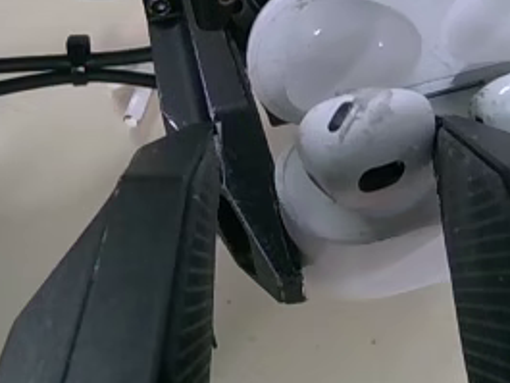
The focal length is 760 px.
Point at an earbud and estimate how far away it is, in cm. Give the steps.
Location: (368, 139)
Edges: (365, 91), (365, 212)
Apparent size = 212 - 91 = 121 px
Actual size ≈ 1.8 cm
Depth = focal length * actual size / apparent size = 760 * 1.8 / 121 = 11.3 cm
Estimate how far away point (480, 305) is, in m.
0.082
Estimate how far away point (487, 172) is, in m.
0.080
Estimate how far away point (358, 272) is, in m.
0.118
